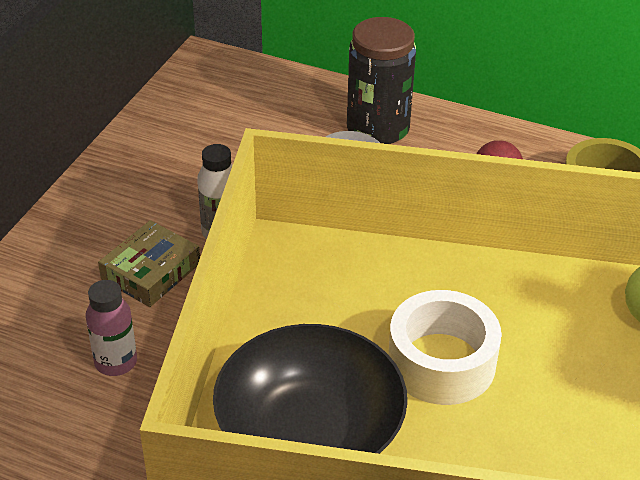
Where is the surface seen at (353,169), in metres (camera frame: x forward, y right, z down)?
(1.215, 0.035, -0.074)

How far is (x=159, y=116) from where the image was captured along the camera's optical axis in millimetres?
1426

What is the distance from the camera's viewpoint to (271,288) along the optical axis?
1207mm

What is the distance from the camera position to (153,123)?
141.5 centimetres

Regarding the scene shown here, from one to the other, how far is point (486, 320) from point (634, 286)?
0.157m

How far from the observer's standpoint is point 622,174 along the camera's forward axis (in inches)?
45.93

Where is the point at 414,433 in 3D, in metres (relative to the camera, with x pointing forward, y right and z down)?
(1.072, 0.087, 0.179)

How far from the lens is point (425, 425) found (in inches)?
42.50

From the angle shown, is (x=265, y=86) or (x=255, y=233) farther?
(x=265, y=86)

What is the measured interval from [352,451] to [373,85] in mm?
536

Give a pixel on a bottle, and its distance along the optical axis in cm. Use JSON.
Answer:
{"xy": [110, 329], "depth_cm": 107.8}

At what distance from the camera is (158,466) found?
956 millimetres

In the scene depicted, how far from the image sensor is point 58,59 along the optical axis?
4.154ft

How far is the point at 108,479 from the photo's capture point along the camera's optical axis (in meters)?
1.035

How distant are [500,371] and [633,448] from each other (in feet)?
0.472

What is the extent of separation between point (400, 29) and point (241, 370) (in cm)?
46.3

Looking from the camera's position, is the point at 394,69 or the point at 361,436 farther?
the point at 394,69

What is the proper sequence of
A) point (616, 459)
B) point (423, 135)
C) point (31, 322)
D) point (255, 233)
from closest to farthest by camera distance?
point (616, 459) < point (31, 322) < point (255, 233) < point (423, 135)
